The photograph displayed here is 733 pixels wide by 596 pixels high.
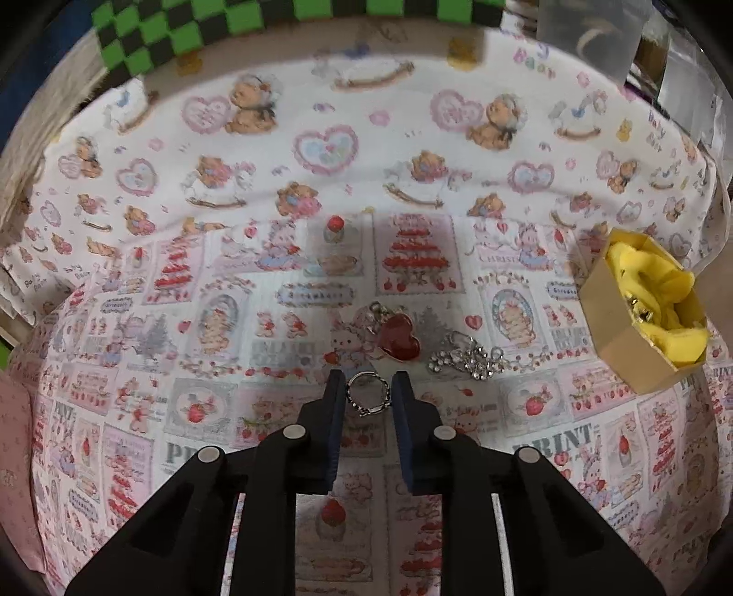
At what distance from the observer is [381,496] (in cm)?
10.6

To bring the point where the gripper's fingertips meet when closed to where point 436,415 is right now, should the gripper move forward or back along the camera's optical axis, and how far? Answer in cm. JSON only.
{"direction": "back", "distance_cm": 4.2}

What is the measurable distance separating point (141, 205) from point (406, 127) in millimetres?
190

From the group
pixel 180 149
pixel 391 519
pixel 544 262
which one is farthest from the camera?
pixel 544 262

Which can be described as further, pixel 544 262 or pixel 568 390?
pixel 544 262

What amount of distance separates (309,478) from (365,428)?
0.06 m

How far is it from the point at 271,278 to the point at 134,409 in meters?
0.12

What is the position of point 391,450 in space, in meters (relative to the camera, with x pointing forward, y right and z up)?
(0.118, 0.012, -0.067)

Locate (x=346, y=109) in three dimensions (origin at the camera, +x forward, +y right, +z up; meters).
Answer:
(0.119, -0.010, 0.101)

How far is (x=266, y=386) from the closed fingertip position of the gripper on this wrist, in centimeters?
5.0

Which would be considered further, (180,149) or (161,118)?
(180,149)

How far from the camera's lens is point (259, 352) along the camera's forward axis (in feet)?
0.47

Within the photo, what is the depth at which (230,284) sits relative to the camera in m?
0.17

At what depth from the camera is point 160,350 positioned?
0.465ft

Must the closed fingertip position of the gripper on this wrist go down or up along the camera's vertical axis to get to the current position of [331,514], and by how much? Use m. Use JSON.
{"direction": "down", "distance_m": 0.058}

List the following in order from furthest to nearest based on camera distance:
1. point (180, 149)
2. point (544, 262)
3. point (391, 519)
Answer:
point (544, 262), point (180, 149), point (391, 519)

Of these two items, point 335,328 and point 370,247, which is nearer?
point 335,328

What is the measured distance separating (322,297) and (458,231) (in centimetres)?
10.0

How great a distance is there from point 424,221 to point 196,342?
0.16 meters

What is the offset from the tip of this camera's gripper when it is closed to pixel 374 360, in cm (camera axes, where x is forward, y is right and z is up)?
(1.2, 0.6, 0.7)

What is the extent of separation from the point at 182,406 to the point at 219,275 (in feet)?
0.29

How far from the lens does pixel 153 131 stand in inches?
4.13

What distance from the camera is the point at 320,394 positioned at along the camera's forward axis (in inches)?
5.20

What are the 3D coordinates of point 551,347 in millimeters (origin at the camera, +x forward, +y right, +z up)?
(141, 113, -25)

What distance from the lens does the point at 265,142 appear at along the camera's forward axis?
0.13m

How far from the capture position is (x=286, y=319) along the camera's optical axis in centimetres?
15.4

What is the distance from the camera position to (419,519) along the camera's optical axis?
9.9 centimetres
